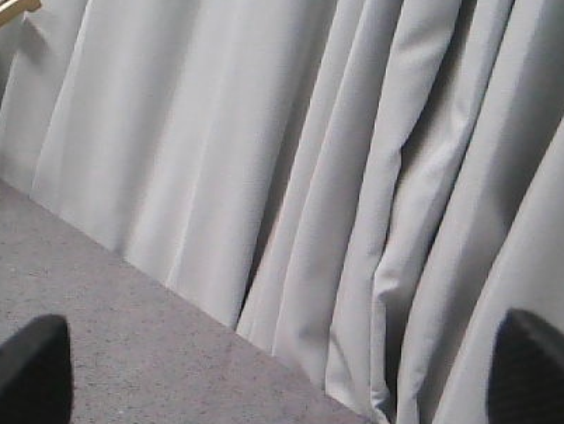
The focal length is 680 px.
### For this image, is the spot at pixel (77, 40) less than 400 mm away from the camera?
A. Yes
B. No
B

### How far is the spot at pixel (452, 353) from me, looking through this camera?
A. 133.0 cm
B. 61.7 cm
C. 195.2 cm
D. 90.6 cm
B

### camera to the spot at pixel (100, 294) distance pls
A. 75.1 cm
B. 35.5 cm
A

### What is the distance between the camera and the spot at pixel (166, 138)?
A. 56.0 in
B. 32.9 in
B

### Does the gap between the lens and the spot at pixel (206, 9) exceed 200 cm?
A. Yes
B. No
B

